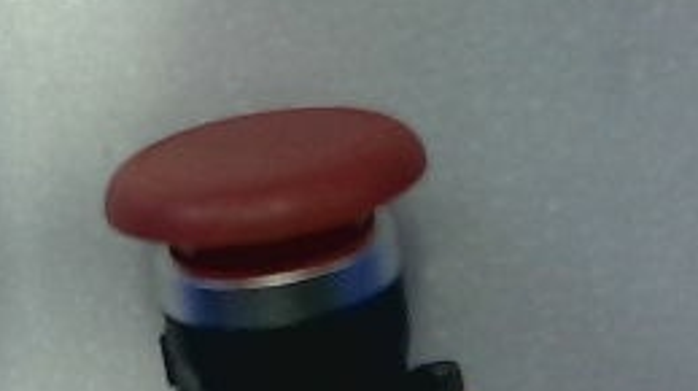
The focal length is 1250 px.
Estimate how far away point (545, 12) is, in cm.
16.9
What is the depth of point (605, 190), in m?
0.170
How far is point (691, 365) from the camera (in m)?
0.172
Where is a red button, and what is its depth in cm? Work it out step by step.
Position in the image: (276, 190)
Endpoints: (110, 218), (423, 165)
Span in the image = √((423 − 110)² + (218 − 165)²) = 317 px
Actual span ≈ 3.7 cm
Distance from the camera = focal length × actual span / span in the image = 1250 × 3.7 / 317 = 14.6 cm
